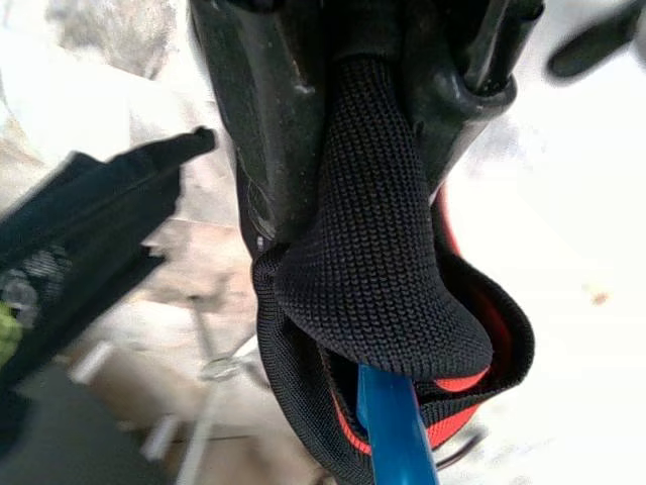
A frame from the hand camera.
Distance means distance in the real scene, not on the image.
What distance separates point (80, 21) from point (60, 256)?
Answer: Estimated: 0.574m.
Let me check the distance from point (221, 238) to point (271, 168).
Answer: Around 0.935m.
How far off is point (491, 205) from point (527, 119)?
Answer: roughly 0.178m
